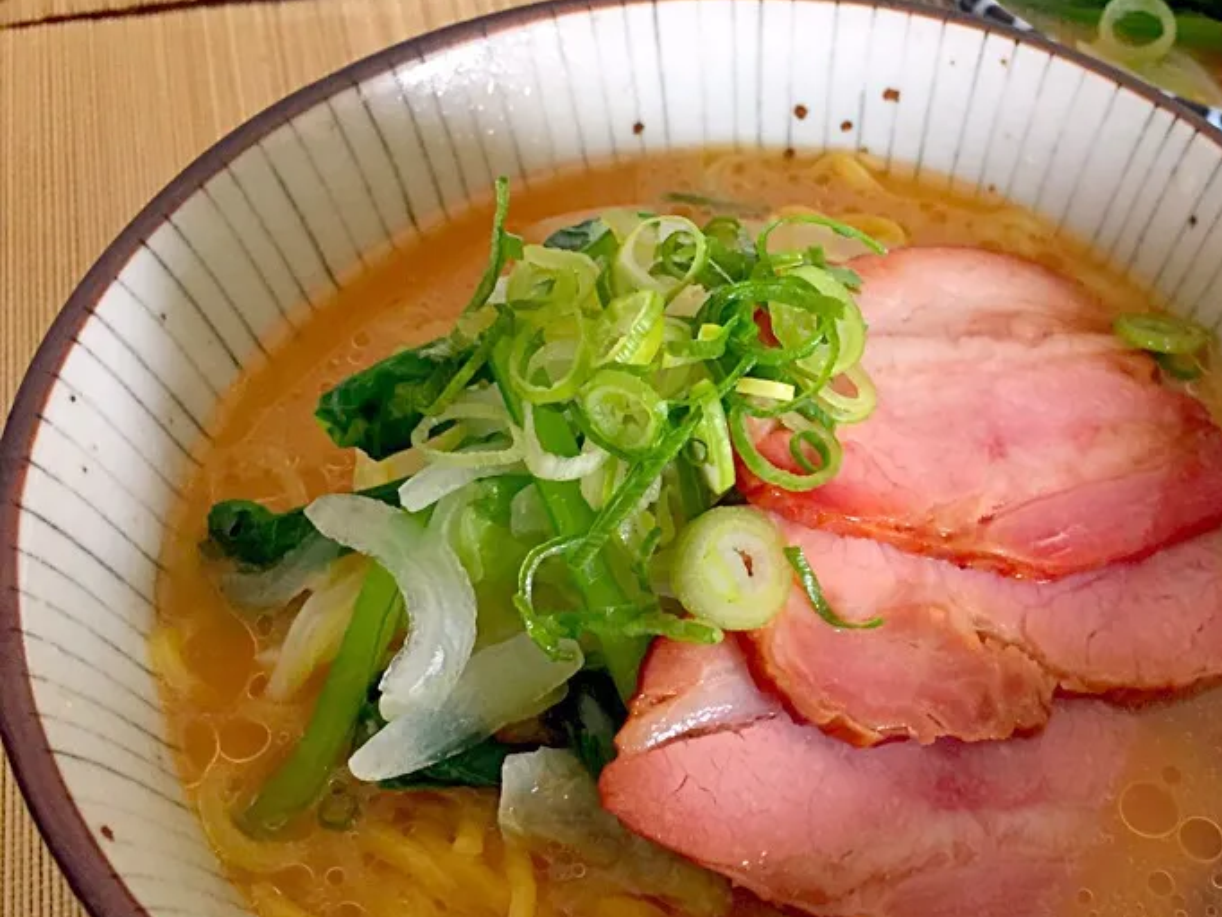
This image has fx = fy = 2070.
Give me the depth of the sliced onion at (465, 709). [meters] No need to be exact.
0.28
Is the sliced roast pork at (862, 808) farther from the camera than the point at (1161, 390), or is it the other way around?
point at (1161, 390)
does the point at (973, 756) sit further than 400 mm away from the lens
No
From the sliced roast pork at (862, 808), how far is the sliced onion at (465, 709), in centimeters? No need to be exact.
6
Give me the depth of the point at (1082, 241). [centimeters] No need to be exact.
35
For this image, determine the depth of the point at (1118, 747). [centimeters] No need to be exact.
29
